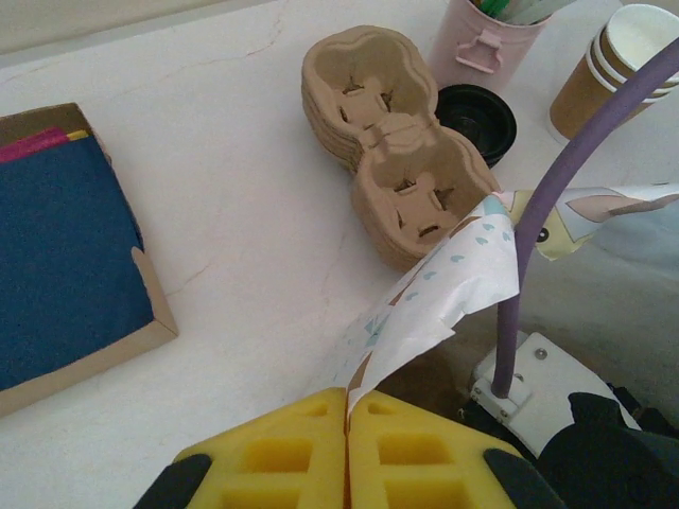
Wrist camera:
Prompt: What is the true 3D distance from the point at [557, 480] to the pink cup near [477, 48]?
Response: As the crow flies, the point at [557, 480] to the pink cup near [477, 48] is 36.9 centimetres.

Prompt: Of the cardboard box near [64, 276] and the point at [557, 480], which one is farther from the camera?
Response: Ranking the point at [557, 480] and the cardboard box near [64, 276] by depth, the farther comes out as the cardboard box near [64, 276].

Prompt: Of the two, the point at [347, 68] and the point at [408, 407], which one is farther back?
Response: Of the point at [347, 68] and the point at [408, 407], the one sitting further away is the point at [347, 68].

